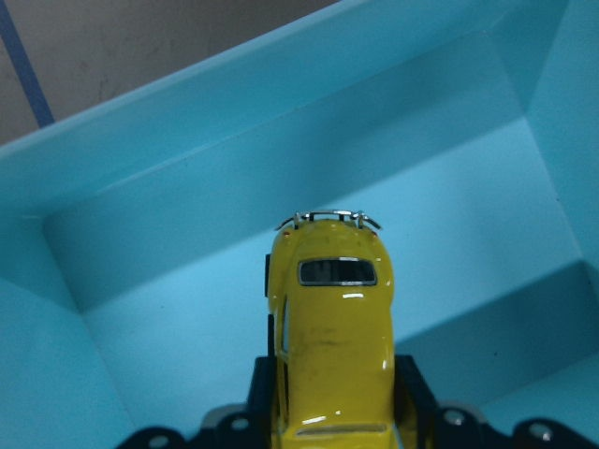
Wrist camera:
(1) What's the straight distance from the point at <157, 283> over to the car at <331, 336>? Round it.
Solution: 17 centimeters
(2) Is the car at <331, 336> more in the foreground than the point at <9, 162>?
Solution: yes
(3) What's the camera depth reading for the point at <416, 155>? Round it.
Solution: 27 centimeters
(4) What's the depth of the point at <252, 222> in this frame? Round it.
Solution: 27 centimeters
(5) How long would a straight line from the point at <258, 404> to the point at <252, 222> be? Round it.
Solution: 16 centimeters
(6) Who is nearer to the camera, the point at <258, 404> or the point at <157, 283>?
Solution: the point at <258, 404>
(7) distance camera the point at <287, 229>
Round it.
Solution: 17 centimeters
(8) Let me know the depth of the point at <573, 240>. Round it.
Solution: 28 centimeters
